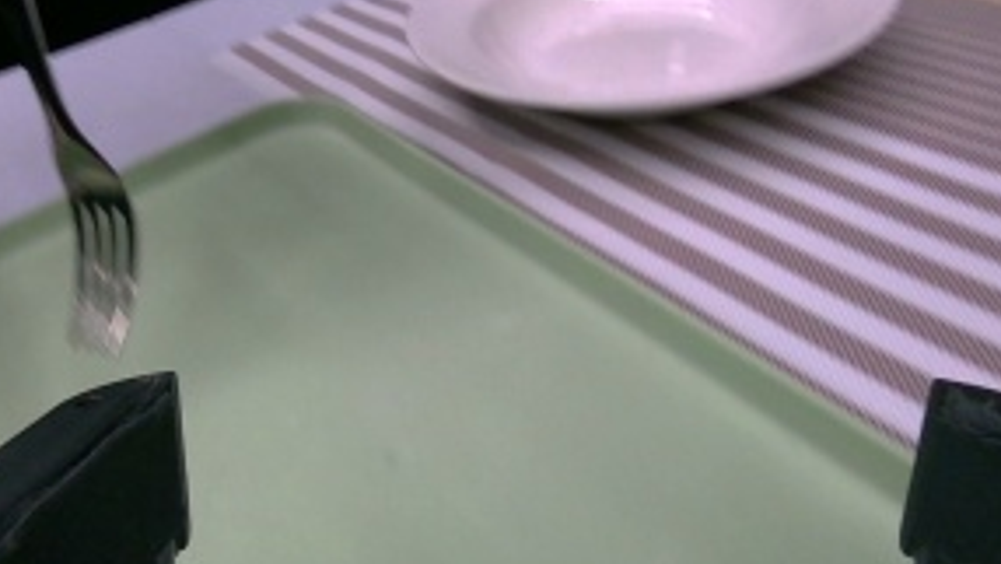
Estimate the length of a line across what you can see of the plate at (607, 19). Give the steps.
Actual size ≈ 19.9 cm
Opposite edges: (411, 19), (890, 19)
Size in the image = 890 − 411 = 479 px
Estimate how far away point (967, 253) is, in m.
0.241
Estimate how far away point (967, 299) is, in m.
0.228
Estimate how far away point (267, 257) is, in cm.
29.2
